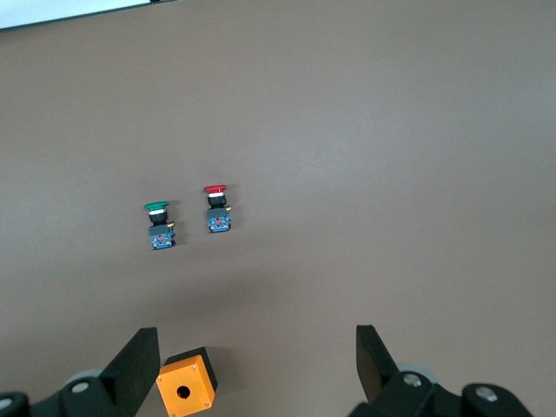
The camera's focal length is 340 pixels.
sensor-to-point at (188, 321) distance	23.7 inches
point-to-point distance the point at (6, 200)–the point at (383, 136)	26.3 inches
range to the point at (283, 206)	23.2 inches
Euclidean the point at (478, 259)–the point at (283, 206)	14.3 inches
distance camera to the point at (7, 142)	22.7 inches
the point at (7, 142) → the point at (473, 58) length	32.3 inches
depth to the point at (473, 58)	22.7 inches
